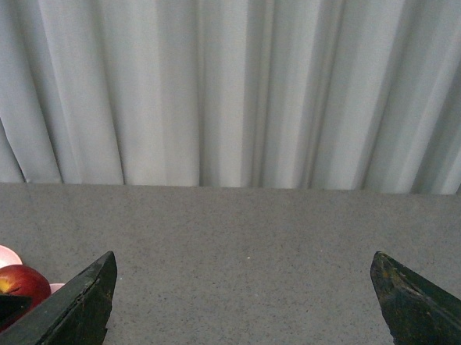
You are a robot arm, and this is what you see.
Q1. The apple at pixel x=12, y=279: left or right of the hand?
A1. left

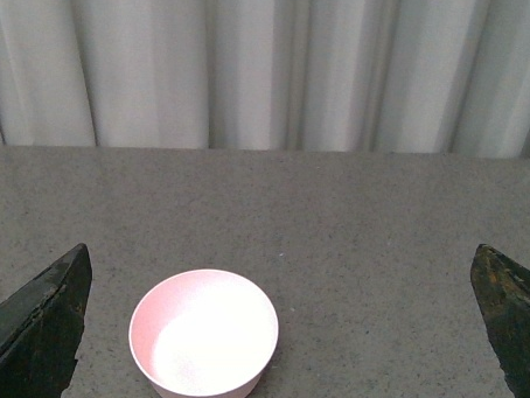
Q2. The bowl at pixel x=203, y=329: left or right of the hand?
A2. left

